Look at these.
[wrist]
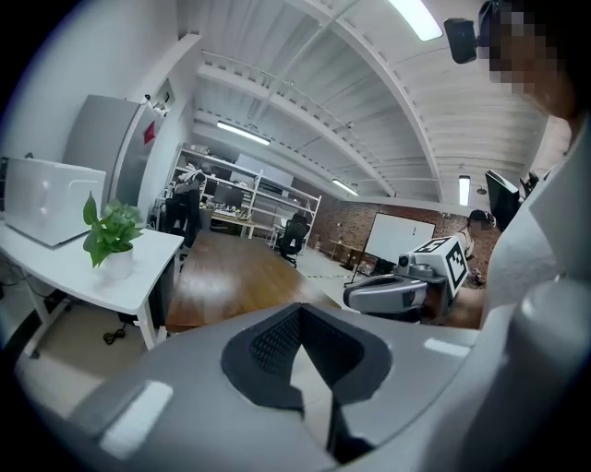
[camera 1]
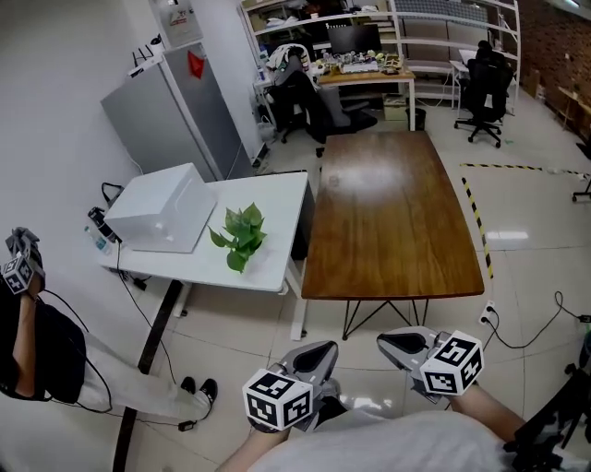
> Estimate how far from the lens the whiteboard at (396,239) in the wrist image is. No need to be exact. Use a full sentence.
The distance between the camera and the whiteboard at (396,239) in the wrist image comes out to 2.4 m.
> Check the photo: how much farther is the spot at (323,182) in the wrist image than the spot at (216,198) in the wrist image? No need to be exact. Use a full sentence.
The depth of the spot at (323,182) in the wrist image minus the depth of the spot at (216,198) in the wrist image comes out to 2.1 m.
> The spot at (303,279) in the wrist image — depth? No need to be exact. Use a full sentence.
The spot at (303,279) in the wrist image lies at roughly 0.8 m from the camera.
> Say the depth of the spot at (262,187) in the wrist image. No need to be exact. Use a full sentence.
The picture puts the spot at (262,187) in the wrist image at a depth of 4.2 m.
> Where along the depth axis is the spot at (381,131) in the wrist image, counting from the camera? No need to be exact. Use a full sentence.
In camera coordinates, the spot at (381,131) in the wrist image has a depth of 1.9 m.
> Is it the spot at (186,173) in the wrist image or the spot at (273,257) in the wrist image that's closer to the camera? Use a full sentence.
In the comparison between the spot at (186,173) in the wrist image and the spot at (273,257) in the wrist image, the closer to the camera is the spot at (273,257) in the wrist image.
